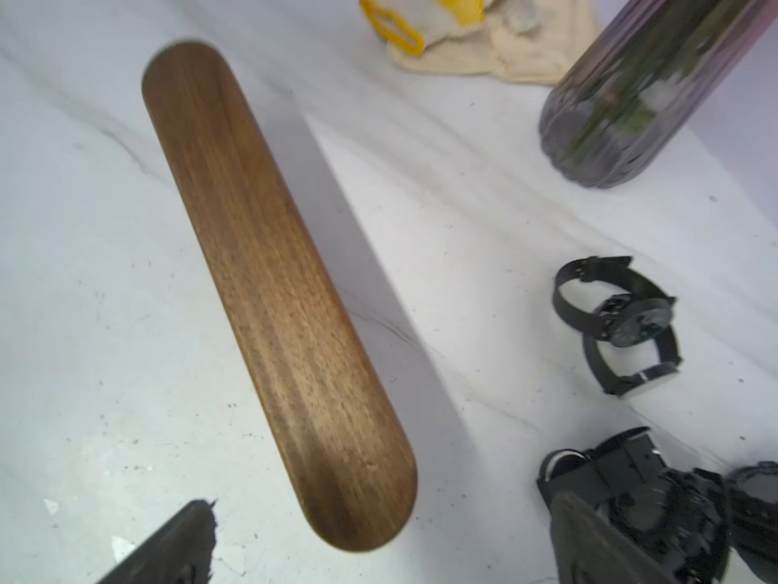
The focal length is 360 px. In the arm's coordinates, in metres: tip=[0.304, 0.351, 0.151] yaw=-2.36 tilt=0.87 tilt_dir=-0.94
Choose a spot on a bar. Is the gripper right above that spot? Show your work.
Bar: at (272, 287)
Spot straight below the gripper: (359, 504)
Offset right in the picture ≈ -0.041 m
Offset up in the picture ≈ 0.082 m
Picture right, in the arm's axes = (cos(yaw), sin(yaw)) = (cos(-2.36), sin(-2.36)) = (-0.710, -0.704)
Picture up, in the arm's axes = (-sin(yaw), cos(yaw)) = (0.704, -0.710)
Move = offset right × picture right + offset up × picture up = -0.041 × (-0.710, -0.704) + 0.082 × (0.704, -0.710) = (0.087, -0.029) m
Target = tip + move = (0.304, 0.351) + (0.087, -0.029) = (0.391, 0.322) m
Distance to move = √(0.087² + (-0.029)²) = 0.092 m
Lined up (within 0.02 m)? 0.092 ≥ 0.02, so no
